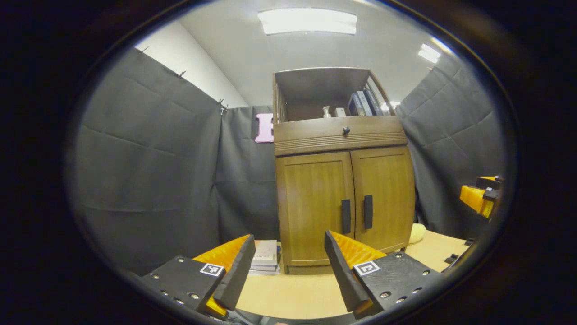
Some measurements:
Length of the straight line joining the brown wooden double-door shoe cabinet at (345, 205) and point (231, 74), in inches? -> 112.2 inches
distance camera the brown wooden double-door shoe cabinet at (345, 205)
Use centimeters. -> 46.6 centimeters
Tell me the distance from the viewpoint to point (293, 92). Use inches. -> 37.4 inches
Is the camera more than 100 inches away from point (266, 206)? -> no
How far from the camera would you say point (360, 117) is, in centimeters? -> 55.9 centimeters
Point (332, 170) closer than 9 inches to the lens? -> no
